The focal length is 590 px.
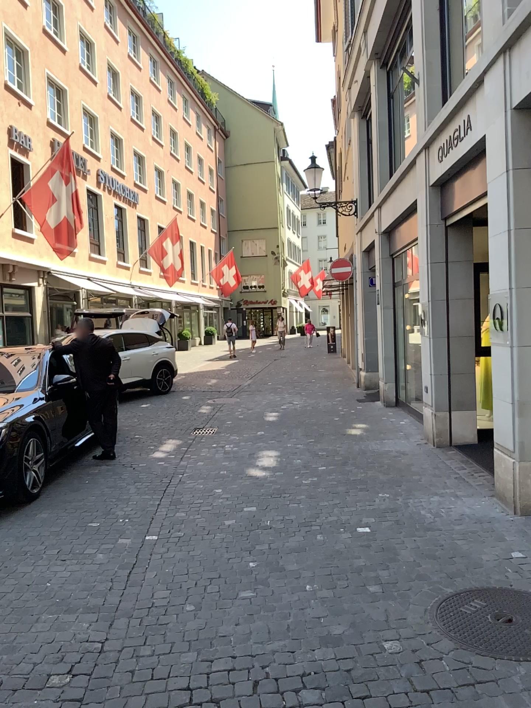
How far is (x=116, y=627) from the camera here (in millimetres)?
3191

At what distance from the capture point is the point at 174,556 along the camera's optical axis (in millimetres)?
4148

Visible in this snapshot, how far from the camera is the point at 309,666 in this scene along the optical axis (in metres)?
2.74

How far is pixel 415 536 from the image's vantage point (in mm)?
4219

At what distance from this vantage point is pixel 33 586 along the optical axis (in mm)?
3727

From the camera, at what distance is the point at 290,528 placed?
454 centimetres

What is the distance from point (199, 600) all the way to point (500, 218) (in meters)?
3.53

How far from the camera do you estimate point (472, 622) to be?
302 centimetres

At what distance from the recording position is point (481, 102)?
4.99m

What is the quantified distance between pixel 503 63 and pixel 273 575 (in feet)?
13.5

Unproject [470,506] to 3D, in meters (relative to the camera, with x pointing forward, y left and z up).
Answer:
(4.78, -1.65, -1.25)

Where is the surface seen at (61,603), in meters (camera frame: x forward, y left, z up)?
(3.49, 1.22, -1.48)

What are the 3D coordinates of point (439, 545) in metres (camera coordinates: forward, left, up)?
(4.04, -1.18, -1.32)

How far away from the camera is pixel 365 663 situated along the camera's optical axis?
273 centimetres
